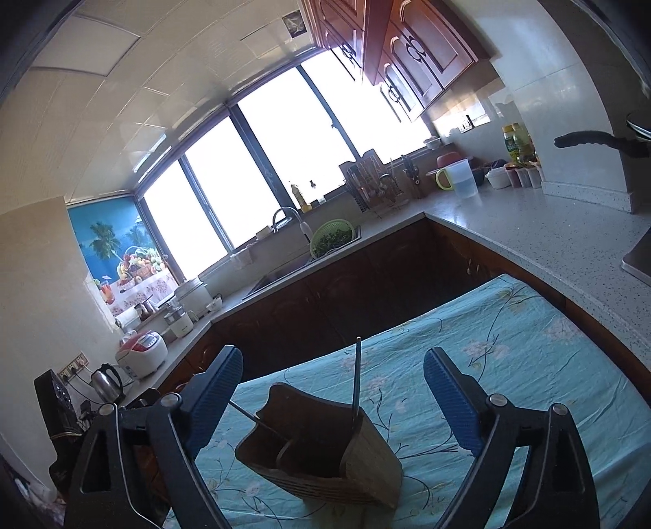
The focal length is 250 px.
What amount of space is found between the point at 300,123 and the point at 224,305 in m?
1.41

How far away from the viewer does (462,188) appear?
0.90 m

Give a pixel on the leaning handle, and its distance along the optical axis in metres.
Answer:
(254, 419), 0.246 metres

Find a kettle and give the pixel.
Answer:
(107, 383)

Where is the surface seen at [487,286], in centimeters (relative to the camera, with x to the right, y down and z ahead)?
(32.9, 1.5, 45.3)

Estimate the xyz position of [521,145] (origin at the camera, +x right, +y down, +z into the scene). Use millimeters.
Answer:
(742, -519, 659)

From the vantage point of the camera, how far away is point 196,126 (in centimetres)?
155.3

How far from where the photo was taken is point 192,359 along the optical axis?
3.769 feet

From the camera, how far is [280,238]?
66.89 inches

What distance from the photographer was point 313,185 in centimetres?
167.4

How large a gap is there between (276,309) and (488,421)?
4.338 ft

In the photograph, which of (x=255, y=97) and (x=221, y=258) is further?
(x=221, y=258)

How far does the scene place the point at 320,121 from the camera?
5.116ft

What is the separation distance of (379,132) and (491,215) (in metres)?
1.27

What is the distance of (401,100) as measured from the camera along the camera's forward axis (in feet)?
3.67

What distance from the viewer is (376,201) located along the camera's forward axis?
56.71 inches

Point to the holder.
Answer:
(322, 452)

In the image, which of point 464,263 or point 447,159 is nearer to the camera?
point 464,263

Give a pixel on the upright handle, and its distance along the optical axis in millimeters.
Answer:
[357, 379], 215 millimeters

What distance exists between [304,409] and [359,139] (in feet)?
5.84

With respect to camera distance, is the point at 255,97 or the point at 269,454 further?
the point at 255,97
